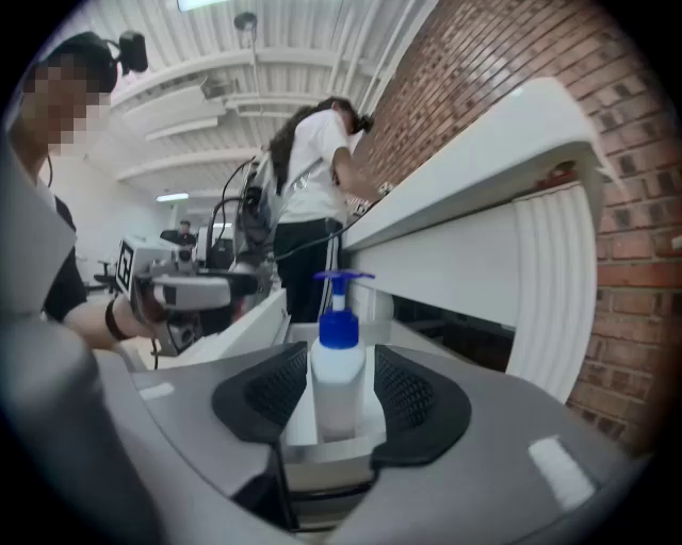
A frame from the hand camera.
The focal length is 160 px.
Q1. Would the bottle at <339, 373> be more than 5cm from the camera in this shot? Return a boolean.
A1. true

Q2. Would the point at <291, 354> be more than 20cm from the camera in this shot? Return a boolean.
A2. false

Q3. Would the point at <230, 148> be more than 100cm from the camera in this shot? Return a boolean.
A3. true

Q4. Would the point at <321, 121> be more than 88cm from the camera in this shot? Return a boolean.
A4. false

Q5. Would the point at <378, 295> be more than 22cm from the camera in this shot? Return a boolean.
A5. true

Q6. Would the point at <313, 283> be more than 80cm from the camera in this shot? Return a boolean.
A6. false

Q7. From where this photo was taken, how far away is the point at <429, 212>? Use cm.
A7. 14.7

